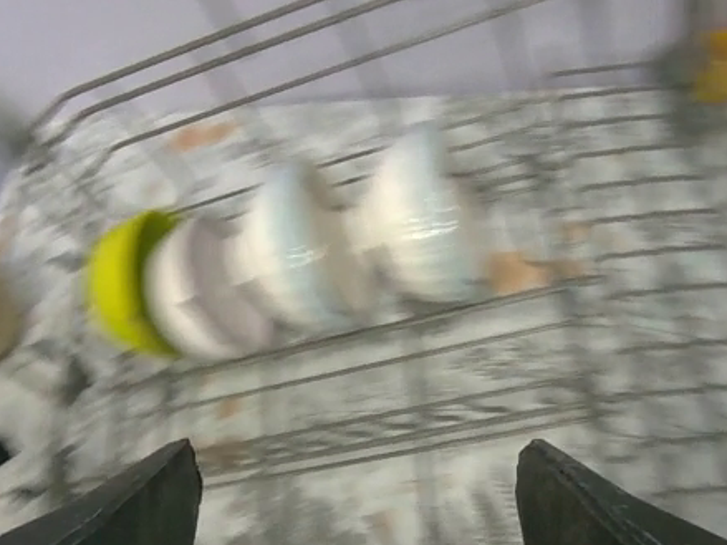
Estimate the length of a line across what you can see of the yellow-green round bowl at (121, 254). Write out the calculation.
Actual size ≈ 9.0 cm
Edges: (132, 219), (133, 348)
Apparent size = √((133 − 132)² + (348 − 219)²) = 129 px
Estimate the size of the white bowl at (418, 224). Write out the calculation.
Actual size ≈ 10.2 cm
Edges: (382, 159), (456, 300)
Apparent size = √((456 − 382)² + (300 − 159)²) = 159 px
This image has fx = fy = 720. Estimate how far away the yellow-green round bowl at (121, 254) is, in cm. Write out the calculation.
Distance = focal length × actual size / apparent size = 720 × 9.0 / 129 = 50.2 cm
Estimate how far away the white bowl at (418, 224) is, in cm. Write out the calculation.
Distance = focal length × actual size / apparent size = 720 × 10.2 / 159 = 46.2 cm
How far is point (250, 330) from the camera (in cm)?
49.8
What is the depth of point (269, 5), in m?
0.600
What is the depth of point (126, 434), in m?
0.596
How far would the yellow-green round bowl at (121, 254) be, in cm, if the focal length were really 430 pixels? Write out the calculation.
Distance = focal length × actual size / apparent size = 430 × 9.0 / 129 = 30.0 cm
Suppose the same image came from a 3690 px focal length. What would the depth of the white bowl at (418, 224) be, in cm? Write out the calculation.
Distance = focal length × actual size / apparent size = 3690 × 10.2 / 159 = 236.7 cm
